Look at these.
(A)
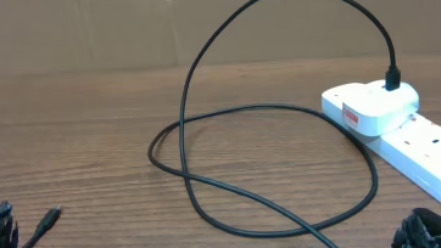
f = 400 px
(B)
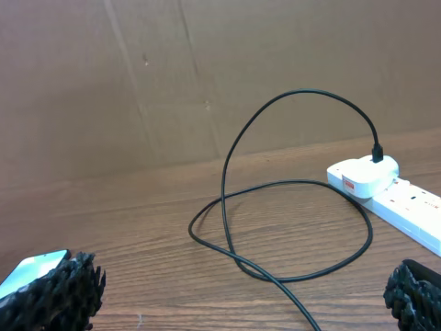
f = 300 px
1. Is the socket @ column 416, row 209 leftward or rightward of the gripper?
Right
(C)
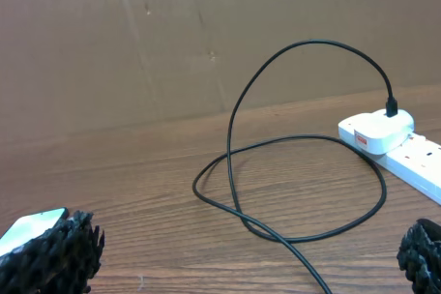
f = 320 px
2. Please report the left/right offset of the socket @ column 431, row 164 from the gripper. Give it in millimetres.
192 mm to the right
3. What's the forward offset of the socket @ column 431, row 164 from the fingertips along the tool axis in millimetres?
225 mm
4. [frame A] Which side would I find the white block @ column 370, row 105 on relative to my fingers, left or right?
Right
